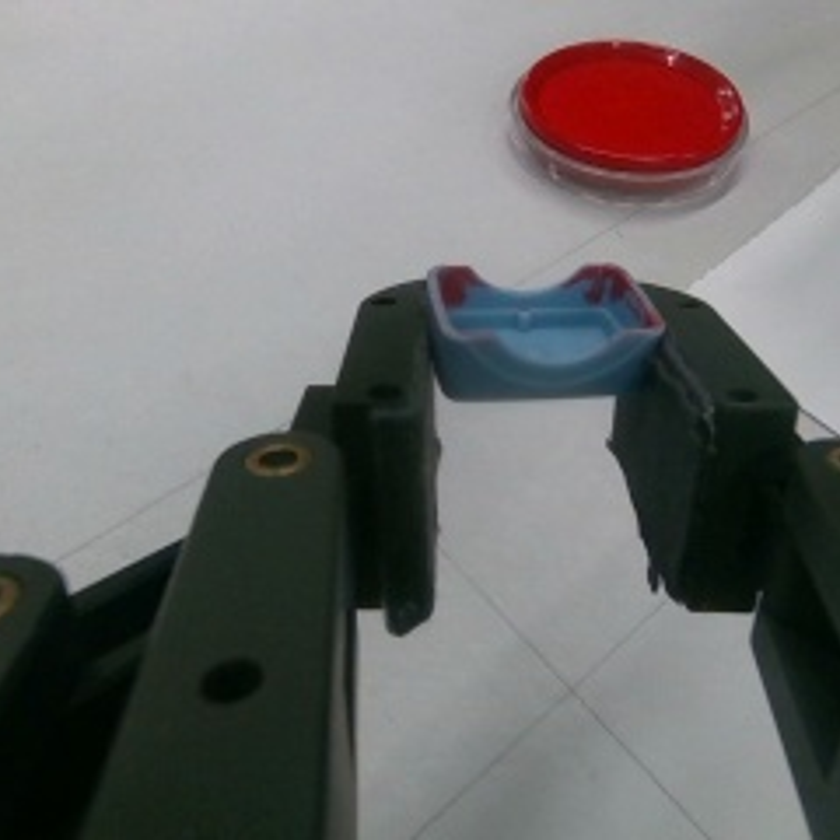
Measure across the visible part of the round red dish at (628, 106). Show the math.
True span ≈ 7.6 cm
Edges: (519, 108), (743, 108)
Span in pixels = 743 - 519 = 224 px
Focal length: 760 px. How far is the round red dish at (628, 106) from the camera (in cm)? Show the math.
Distance = focal length * true span / span in pixels = 760 * 7.6 / 224 = 25.8 cm
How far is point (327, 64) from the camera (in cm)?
29.1
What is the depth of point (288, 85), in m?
0.281
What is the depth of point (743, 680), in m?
0.153
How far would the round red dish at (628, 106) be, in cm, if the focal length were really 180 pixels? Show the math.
Distance = focal length * true span / span in pixels = 180 * 7.6 / 224 = 6.1 cm
